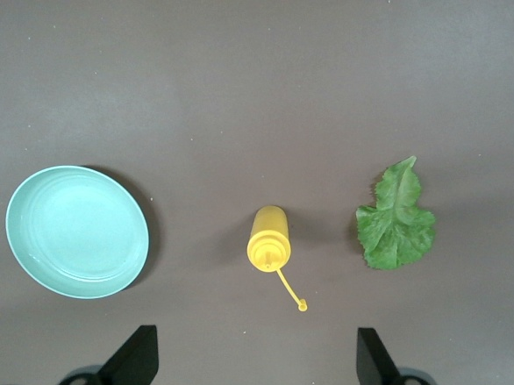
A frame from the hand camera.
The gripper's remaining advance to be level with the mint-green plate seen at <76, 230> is 337 mm.
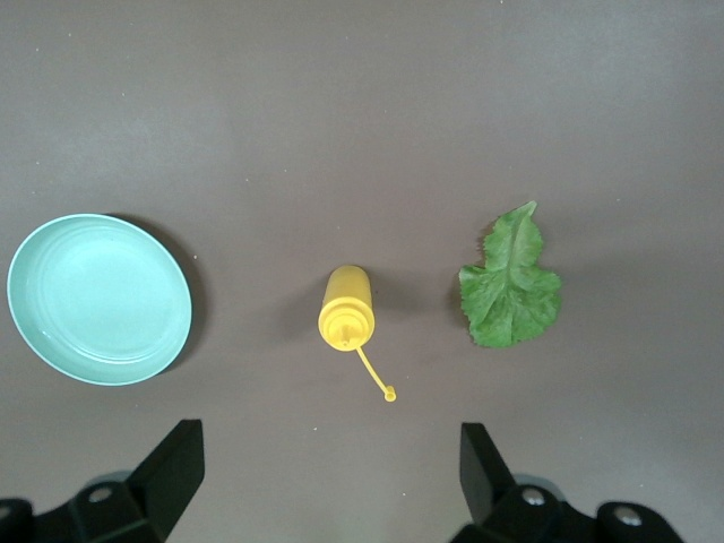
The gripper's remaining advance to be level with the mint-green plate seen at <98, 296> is 336 mm.
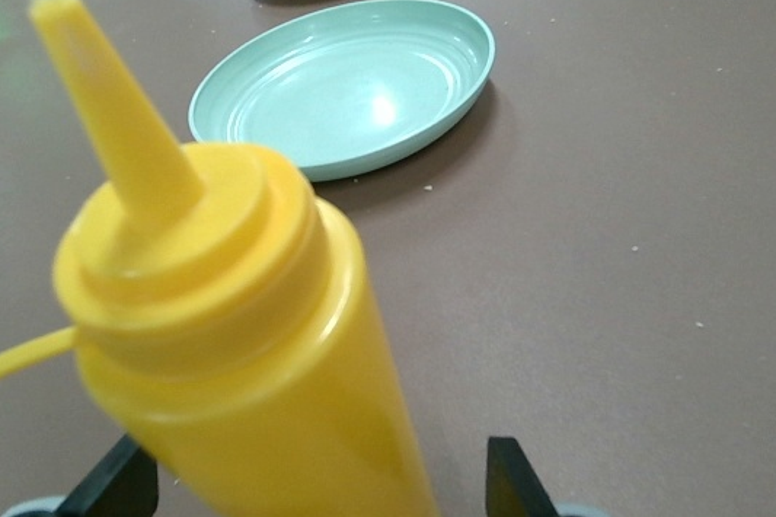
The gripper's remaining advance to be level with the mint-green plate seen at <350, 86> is 235 mm.
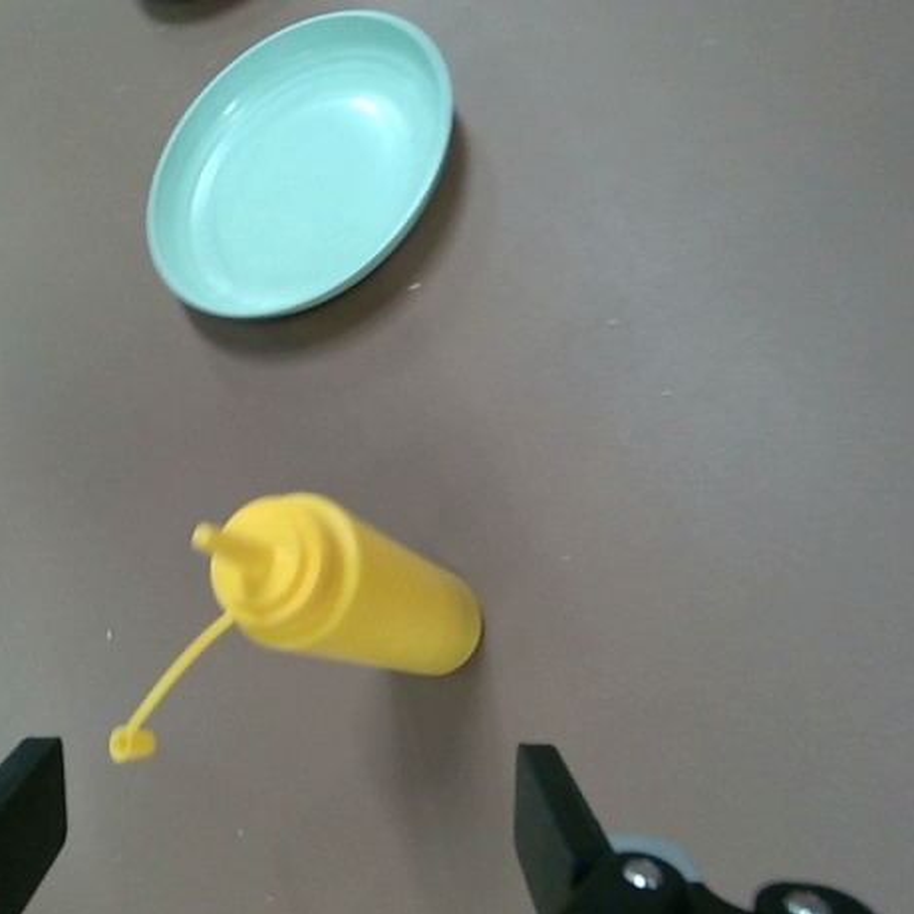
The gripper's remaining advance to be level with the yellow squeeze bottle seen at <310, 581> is 55 mm.
